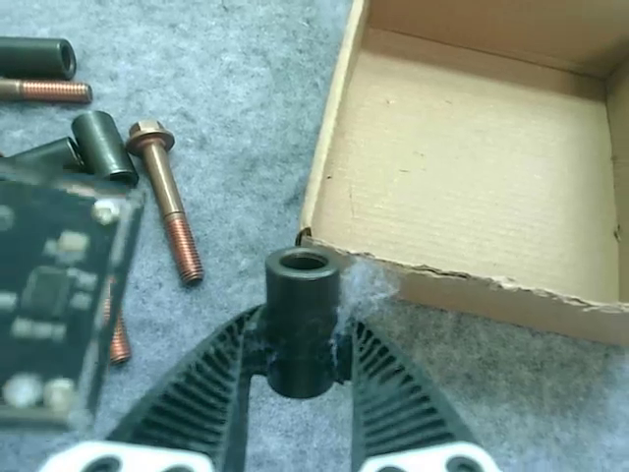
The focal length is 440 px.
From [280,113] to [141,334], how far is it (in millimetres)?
121

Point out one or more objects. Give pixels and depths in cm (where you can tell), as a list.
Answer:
- cardboard box (330, 167)
- dark tubular sleeve (300, 285): 10.1 cm

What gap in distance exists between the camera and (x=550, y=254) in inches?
8.02

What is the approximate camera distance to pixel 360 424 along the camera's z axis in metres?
0.09

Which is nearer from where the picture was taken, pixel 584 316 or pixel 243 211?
pixel 584 316

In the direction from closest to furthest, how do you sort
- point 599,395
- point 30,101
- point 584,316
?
1. point 584,316
2. point 599,395
3. point 30,101

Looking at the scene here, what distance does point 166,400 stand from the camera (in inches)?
3.47

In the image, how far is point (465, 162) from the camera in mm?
219

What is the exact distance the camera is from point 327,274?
0.336 feet

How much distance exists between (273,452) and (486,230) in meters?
0.13

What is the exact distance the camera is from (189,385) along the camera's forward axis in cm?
9.1

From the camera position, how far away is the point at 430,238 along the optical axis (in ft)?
0.66

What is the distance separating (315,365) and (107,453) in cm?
5.0

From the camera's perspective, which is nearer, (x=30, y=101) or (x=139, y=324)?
(x=139, y=324)

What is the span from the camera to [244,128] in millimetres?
215

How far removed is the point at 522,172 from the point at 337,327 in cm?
15.3

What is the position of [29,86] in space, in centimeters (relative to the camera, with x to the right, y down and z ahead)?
(-13.5, -6.9, 20.2)

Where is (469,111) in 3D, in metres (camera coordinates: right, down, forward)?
(0.075, -0.065, 0.231)
